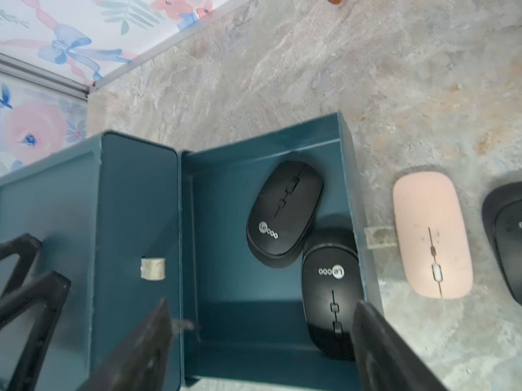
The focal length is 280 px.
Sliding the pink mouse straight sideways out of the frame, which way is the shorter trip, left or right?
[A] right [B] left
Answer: [A] right
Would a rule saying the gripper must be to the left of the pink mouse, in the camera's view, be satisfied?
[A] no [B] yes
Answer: [B] yes
